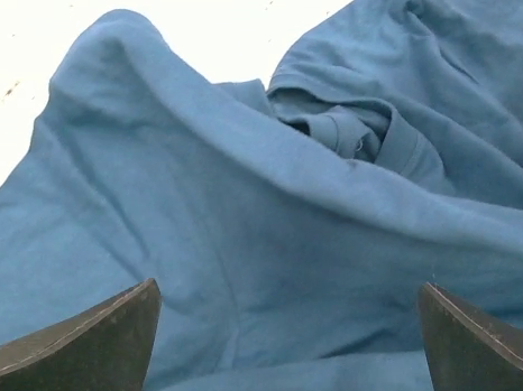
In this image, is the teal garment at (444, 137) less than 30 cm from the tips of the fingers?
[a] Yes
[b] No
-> [a]
